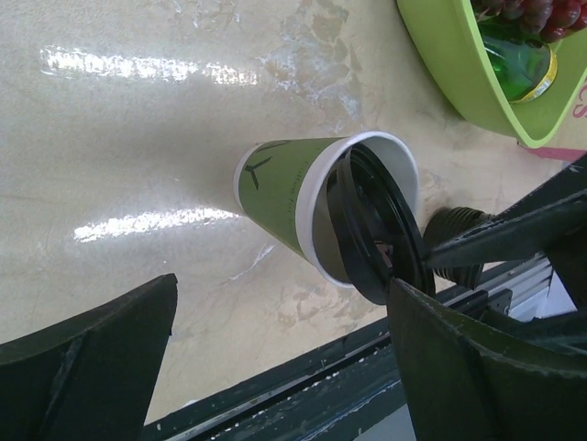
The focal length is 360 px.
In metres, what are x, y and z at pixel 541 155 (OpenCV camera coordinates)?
(0.383, -0.107, 0.559)

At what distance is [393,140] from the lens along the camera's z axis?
7.58 inches

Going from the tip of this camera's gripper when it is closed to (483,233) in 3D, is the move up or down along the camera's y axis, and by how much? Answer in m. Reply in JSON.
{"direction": "up", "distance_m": 0.020}

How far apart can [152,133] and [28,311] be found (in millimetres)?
130

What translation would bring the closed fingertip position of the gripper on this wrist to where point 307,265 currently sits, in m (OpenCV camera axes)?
(0.016, 0.015, 0.185)

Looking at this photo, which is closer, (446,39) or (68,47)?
(68,47)

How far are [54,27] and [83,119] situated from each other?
0.154 feet

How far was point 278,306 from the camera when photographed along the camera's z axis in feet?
1.07

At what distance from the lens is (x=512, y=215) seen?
0.525ft

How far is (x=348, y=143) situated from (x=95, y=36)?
0.15 metres

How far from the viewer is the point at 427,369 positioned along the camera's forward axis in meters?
0.10

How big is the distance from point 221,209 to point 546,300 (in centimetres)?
77.3

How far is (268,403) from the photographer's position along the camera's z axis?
0.35 meters

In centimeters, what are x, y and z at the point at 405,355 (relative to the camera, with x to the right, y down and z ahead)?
(3.6, 4.4, 12.0)

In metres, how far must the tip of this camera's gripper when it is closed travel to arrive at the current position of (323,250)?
0.04

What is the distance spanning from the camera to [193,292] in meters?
0.27

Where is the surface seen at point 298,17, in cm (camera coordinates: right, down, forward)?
(-0.1, -15.3, 26.5)

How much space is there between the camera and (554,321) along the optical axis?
0.14 meters

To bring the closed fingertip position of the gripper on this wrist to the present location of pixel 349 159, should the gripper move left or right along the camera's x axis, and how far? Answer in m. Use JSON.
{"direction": "right", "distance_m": 0.032}

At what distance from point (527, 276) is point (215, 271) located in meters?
0.63

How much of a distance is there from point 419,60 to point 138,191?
0.29 metres

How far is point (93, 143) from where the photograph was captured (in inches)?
8.19

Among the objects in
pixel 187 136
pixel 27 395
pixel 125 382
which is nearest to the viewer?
pixel 27 395

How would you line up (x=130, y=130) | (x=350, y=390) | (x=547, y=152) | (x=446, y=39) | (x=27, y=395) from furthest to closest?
(x=547, y=152), (x=350, y=390), (x=446, y=39), (x=130, y=130), (x=27, y=395)

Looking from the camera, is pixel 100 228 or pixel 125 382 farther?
pixel 100 228

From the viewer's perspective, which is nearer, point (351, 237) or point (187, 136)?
point (351, 237)

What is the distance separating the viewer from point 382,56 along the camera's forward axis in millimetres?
323
